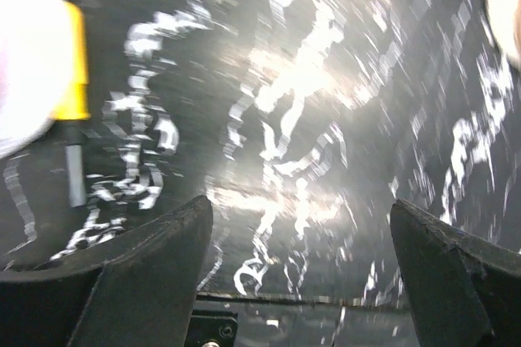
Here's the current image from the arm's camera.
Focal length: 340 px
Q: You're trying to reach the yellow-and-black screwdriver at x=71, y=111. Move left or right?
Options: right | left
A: left
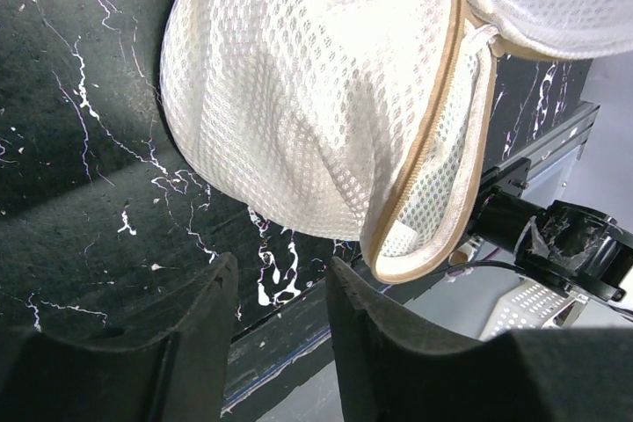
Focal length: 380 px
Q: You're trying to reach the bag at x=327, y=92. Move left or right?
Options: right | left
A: right
